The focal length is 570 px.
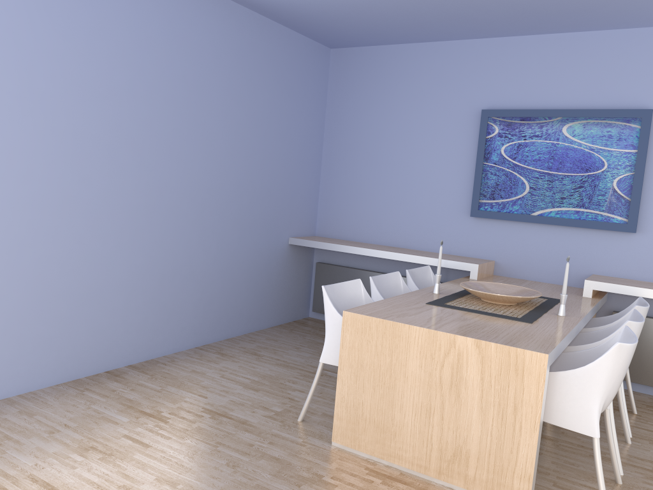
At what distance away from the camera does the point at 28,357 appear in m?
3.29

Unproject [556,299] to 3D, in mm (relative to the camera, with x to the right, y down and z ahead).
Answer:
(1537, 365, 3781)

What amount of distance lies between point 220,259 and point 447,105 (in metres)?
2.38

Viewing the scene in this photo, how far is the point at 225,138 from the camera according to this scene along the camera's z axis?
4462 millimetres

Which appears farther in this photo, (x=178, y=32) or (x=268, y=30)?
(x=268, y=30)

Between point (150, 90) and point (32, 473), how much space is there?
2431 millimetres

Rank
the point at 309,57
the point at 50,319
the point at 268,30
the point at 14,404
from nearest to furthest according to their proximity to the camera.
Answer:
the point at 14,404
the point at 50,319
the point at 268,30
the point at 309,57

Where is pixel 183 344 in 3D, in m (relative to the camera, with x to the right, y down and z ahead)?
(-1.10, 0.76, 4.35)

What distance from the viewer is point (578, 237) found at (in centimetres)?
445

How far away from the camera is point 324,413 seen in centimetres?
338

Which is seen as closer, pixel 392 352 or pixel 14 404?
pixel 392 352

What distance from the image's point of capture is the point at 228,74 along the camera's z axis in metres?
4.40

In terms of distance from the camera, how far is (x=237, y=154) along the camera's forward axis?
4.60 metres

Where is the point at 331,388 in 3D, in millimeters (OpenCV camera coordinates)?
(32, 964, 3808)

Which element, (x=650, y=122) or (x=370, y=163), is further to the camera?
(x=370, y=163)

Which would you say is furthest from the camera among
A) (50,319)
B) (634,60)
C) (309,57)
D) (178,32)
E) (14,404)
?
(309,57)

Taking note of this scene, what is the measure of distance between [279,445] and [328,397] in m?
0.77

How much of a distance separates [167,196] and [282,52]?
5.83ft

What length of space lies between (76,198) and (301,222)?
245 centimetres

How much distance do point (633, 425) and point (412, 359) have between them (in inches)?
73.7

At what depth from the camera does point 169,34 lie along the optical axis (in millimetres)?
3870

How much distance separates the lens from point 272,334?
506 centimetres

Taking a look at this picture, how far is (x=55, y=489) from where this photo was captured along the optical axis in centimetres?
235
